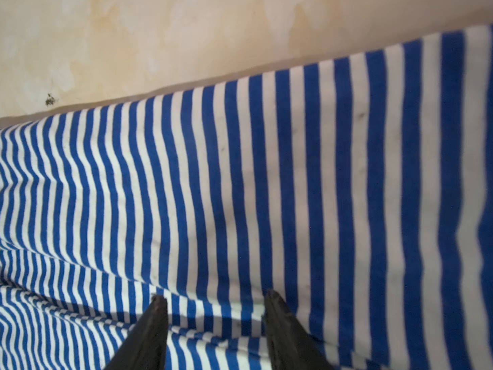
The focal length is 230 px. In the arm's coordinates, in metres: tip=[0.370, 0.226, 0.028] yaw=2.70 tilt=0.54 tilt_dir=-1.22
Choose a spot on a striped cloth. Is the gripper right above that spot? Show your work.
Striped cloth: at (347, 183)
Spot straight below the gripper: (220, 295)
Offset right in the picture ≈ 0.048 m
Offset up in the picture ≈ 0.049 m
Picture right, in the arm's axes = (cos(yaw), sin(yaw)) = (cos(2.70), sin(2.70)) = (-0.904, 0.427)
Picture up, in the arm's axes = (-sin(yaw), cos(yaw)) = (-0.427, -0.904)
Move = offset right · picture right + offset up · picture up = 0.048 · (-0.904, 0.427) + 0.049 · (-0.427, -0.904) = (-0.064, -0.024) m
Goal = tip + move = (0.370, 0.226) + (-0.064, -0.024) = (0.306, 0.202) m
Distance to move = √((-0.064)² + (-0.024)²) = 0.068 m
Lined up (within 0.02 m)? 0.068 ≥ 0.02, so no
